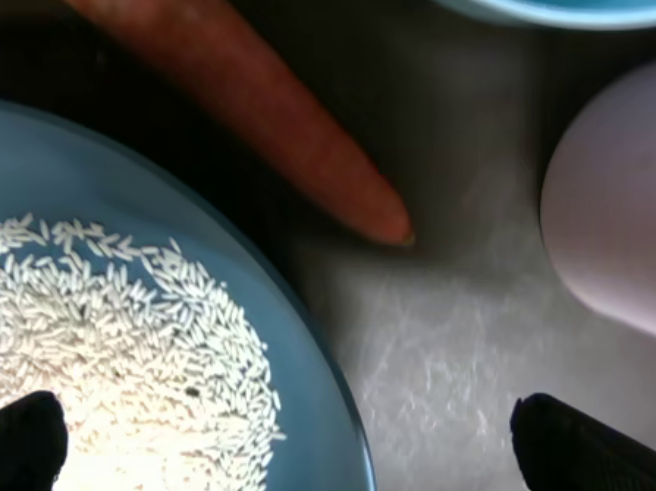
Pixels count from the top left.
<question>Tell me the distance from the camera to the point at (x=129, y=214).</question>
<answer>The camera is 0.141 meters from the point at (x=129, y=214).</answer>
<question>Please tell me the depth of the point at (x=418, y=331) as seen from the camera.</question>
<answer>The depth is 0.151 meters.</answer>
<question>Along the viewing direction, how far away is the point at (x=605, y=246)?</question>
<answer>Looks like 0.117 meters.</answer>
